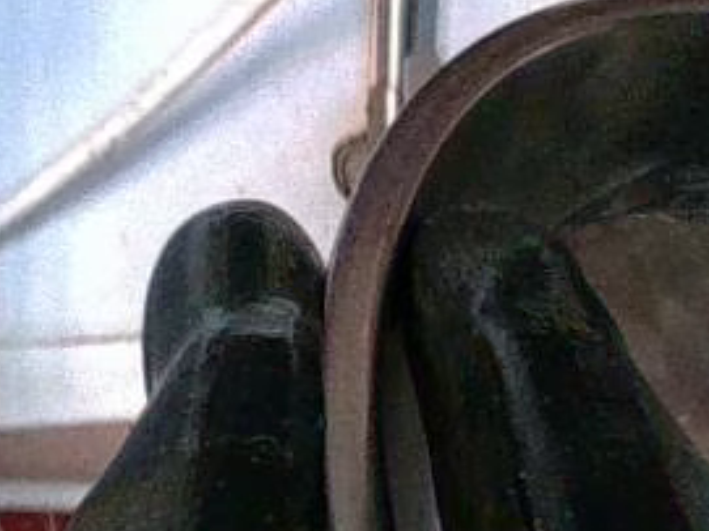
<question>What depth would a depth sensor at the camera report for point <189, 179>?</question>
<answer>17.6 in</answer>
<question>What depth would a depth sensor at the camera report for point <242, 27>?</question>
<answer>16.0 in</answer>
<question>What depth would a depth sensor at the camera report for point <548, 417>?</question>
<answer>2.7 in</answer>
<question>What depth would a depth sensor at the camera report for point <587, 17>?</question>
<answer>5.6 in</answer>
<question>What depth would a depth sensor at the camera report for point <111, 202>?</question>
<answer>17.2 in</answer>
